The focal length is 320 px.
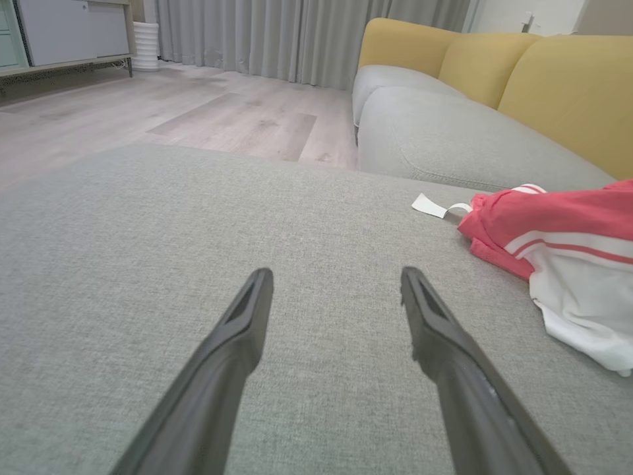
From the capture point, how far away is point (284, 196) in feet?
1.05

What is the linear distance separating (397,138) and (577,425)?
2.294 feet

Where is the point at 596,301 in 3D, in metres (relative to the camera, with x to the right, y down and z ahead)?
(0.174, 0.040, 0.186)

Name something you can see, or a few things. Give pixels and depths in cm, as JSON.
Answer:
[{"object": "garment", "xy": [612, 263], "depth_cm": 17.8}]

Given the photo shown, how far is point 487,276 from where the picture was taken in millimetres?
236

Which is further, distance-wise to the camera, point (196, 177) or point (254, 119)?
point (254, 119)

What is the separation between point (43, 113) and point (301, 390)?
2014mm

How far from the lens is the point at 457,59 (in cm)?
209.3

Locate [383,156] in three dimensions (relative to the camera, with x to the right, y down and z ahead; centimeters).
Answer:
(16.1, -19.4, 77.4)

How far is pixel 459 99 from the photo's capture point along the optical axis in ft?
4.12

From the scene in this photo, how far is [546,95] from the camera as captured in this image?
3.660ft

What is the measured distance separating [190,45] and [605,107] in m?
3.54

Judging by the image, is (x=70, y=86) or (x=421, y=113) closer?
(x=421, y=113)

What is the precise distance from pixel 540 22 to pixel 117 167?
2.32 metres

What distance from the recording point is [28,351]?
0.526ft

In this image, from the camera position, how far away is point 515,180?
1.881 ft

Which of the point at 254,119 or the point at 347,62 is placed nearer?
the point at 254,119

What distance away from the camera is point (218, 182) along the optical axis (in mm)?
337
